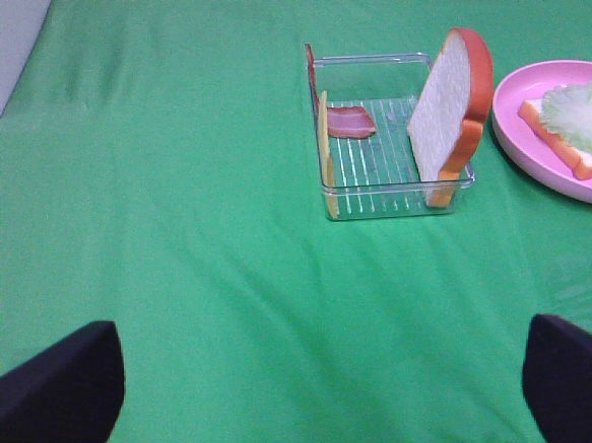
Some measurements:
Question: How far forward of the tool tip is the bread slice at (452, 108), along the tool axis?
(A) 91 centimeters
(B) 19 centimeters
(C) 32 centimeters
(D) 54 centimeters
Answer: (C)

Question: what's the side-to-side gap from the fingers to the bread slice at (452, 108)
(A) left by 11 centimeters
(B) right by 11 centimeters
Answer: (B)

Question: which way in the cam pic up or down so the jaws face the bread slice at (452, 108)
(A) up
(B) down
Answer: (A)

